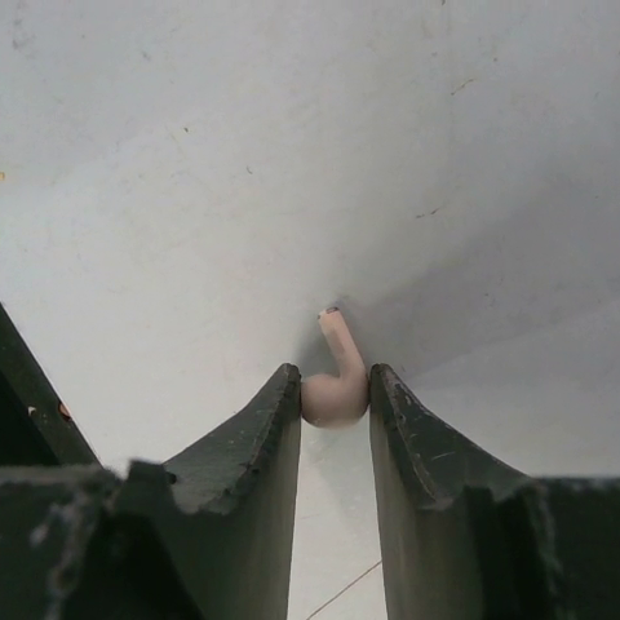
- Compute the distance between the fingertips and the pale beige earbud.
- 0.6cm
